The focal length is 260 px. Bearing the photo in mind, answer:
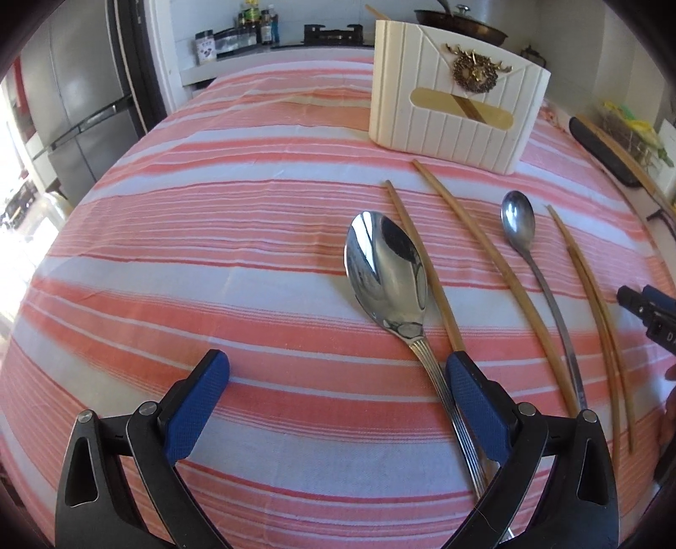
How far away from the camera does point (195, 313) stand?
0.124 meters

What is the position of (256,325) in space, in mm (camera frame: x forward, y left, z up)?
(121, 38, -22)

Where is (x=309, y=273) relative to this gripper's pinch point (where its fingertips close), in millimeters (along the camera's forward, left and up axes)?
(8, 14, 38)

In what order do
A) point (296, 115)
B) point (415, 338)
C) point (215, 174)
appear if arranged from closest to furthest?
point (415, 338) → point (215, 174) → point (296, 115)

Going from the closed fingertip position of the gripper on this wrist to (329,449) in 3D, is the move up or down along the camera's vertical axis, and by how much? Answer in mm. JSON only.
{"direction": "down", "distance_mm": 34}

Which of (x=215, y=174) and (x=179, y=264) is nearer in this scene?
(x=179, y=264)

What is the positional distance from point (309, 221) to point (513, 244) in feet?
0.462

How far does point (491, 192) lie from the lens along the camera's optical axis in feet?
0.609

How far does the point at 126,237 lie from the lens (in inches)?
6.22

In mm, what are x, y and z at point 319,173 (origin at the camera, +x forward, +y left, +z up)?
(191, 13, 83)

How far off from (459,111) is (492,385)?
209 millimetres

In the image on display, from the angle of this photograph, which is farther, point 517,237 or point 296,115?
point 296,115

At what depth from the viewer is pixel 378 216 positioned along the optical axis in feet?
0.418

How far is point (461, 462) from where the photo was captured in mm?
82

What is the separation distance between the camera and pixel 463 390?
0.088 m

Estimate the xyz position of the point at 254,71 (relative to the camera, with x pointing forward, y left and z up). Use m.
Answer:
(0.449, 0.193, 0.494)

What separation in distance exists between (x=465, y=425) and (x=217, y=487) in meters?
0.111

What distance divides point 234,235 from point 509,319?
0.172 m

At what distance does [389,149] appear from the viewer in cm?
21.9

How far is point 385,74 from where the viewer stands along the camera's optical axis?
0.534ft

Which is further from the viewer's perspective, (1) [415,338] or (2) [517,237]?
(2) [517,237]

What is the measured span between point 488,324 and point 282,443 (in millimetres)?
115

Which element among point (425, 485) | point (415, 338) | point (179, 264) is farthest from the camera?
point (179, 264)

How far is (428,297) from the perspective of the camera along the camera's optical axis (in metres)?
0.129

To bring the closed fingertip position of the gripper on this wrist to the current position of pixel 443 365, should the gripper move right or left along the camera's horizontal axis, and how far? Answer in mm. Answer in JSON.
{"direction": "right", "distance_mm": 50}

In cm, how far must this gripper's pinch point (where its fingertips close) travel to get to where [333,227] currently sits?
7.2

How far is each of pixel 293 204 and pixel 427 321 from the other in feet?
0.371
